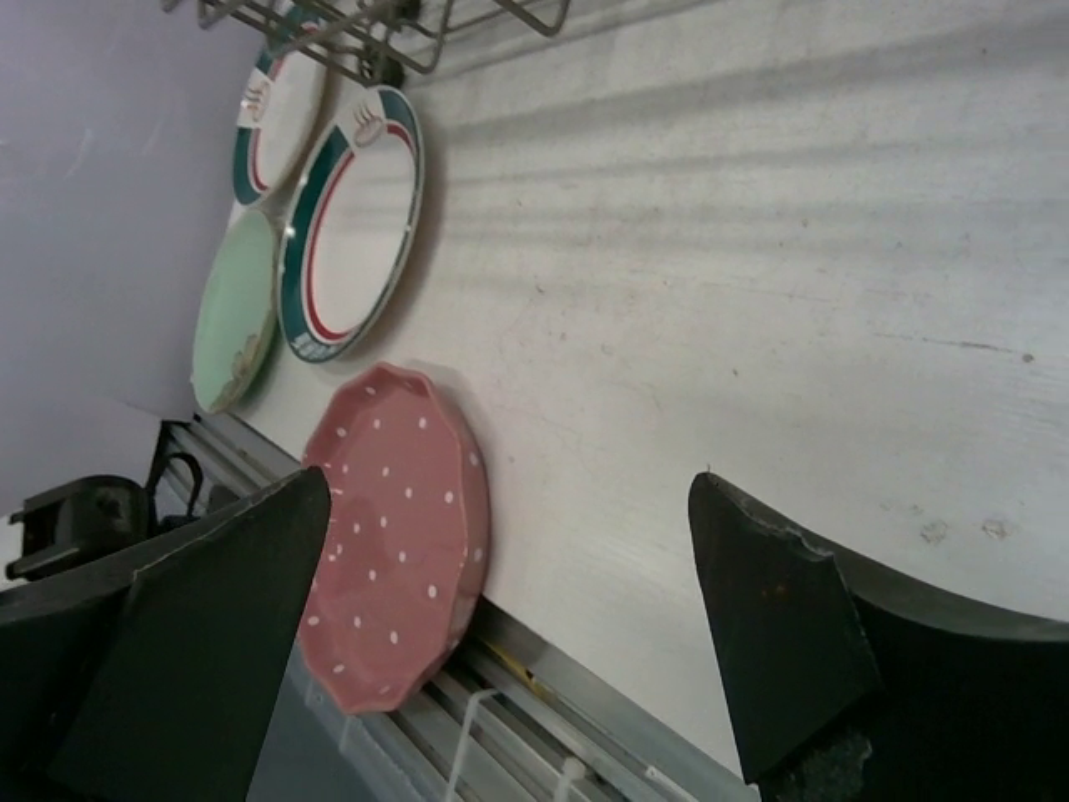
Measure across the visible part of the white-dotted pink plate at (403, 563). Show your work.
Physical span ≈ 18.1 cm
Edges: (391, 708), (398, 367)
Span in the image = √((398 - 391)² + (708 - 367)²) = 341 px
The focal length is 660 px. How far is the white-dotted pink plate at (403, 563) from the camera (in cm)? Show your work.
Depth = focal length · physical span / span in the image = 660 · 18.1 / 341 = 35.0 cm
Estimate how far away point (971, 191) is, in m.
0.196
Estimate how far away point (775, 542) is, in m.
0.098
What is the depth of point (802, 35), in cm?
24.6
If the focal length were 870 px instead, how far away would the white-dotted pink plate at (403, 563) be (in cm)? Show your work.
Depth = focal length · physical span / span in the image = 870 · 18.1 / 341 = 46.2 cm
